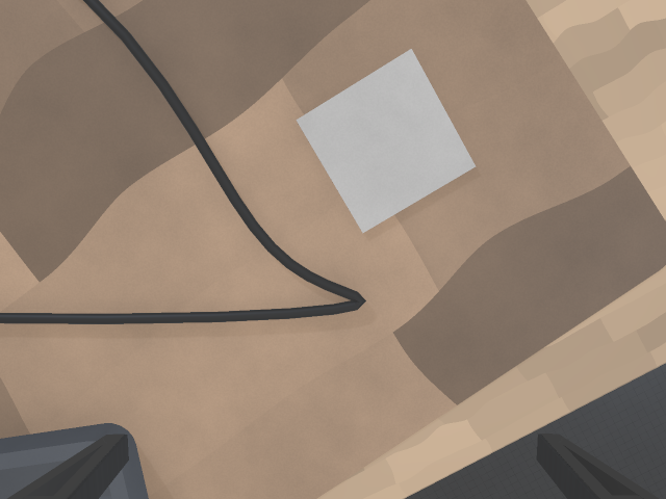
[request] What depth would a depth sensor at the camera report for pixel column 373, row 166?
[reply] 18.5 centimetres or so.
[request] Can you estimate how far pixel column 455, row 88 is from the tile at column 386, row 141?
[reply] Straight line: 3.7 centimetres.
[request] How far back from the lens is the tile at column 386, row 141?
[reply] Its depth is about 18.4 centimetres.
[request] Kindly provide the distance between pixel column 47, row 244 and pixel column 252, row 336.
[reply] Somewhere around 10.0 centimetres.
